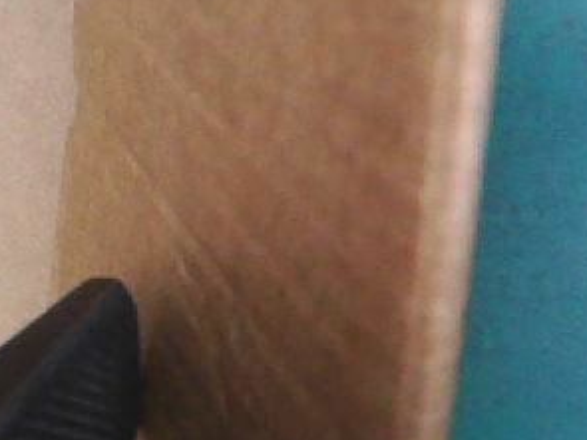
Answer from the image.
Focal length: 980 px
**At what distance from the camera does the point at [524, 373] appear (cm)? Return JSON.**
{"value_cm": 19.4}

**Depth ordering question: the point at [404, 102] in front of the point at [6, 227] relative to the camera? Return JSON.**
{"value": true}

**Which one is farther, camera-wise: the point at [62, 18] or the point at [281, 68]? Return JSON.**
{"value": "point at [62, 18]"}

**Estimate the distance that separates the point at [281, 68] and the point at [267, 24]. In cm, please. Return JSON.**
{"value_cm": 0.6}

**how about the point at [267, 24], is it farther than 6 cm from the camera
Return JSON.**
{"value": true}

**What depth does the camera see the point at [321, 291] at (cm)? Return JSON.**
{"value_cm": 9.1}

